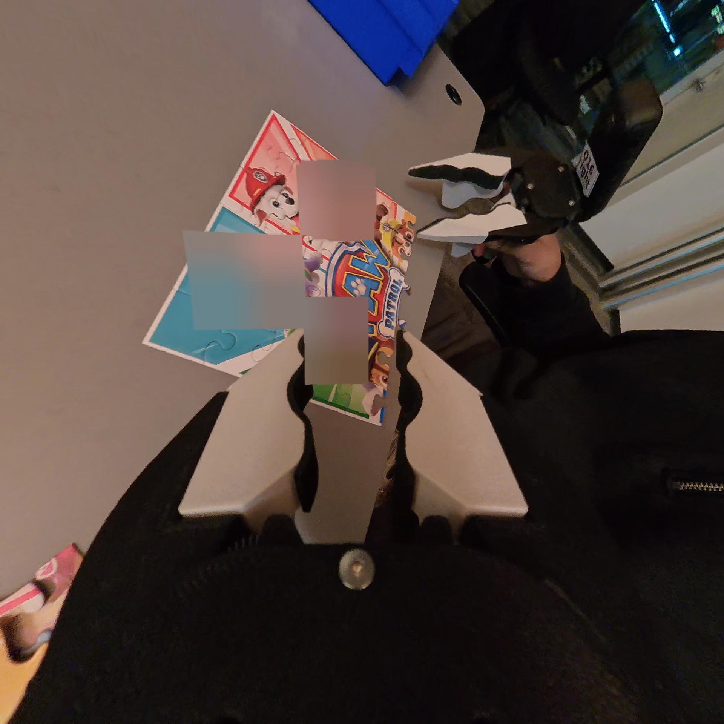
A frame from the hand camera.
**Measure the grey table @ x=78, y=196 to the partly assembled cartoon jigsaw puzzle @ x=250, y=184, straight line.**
10.6 cm

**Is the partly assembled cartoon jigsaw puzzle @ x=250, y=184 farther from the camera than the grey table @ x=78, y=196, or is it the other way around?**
the partly assembled cartoon jigsaw puzzle

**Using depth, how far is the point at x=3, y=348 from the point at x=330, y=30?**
43.0 cm

